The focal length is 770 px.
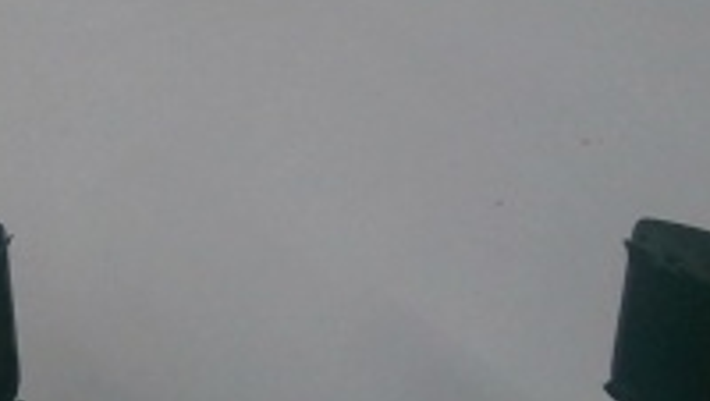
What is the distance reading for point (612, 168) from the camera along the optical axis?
9.07 inches

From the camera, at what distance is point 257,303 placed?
0.169 meters

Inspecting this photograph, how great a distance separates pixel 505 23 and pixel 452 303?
12.4cm

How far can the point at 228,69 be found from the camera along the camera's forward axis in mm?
220

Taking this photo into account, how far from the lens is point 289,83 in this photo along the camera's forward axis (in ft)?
0.729

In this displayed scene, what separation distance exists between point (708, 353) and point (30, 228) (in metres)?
0.136

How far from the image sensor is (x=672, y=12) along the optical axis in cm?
30.0

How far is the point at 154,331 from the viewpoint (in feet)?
0.517

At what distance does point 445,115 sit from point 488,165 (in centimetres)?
2.1

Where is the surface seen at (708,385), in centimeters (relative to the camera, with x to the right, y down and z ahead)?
(3.7, 2.0, 8.8)

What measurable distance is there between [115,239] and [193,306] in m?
0.025

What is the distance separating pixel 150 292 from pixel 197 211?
0.026 metres

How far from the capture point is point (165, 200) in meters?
0.182

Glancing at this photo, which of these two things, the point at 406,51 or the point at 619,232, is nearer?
the point at 619,232

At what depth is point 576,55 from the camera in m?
0.266

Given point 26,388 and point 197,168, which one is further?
point 197,168

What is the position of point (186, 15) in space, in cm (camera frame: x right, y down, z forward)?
(-5.2, -5.7, 23.2)

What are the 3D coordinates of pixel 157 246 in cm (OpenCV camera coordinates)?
(-4.5, 1.1, 17.2)

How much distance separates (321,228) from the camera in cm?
18.8

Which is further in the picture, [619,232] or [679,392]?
[619,232]

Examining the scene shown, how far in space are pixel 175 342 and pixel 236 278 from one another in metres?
0.021

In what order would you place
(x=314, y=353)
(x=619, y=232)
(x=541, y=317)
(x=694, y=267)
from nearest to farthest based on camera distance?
(x=694, y=267)
(x=314, y=353)
(x=541, y=317)
(x=619, y=232)

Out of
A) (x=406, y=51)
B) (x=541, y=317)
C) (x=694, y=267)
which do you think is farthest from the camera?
(x=406, y=51)
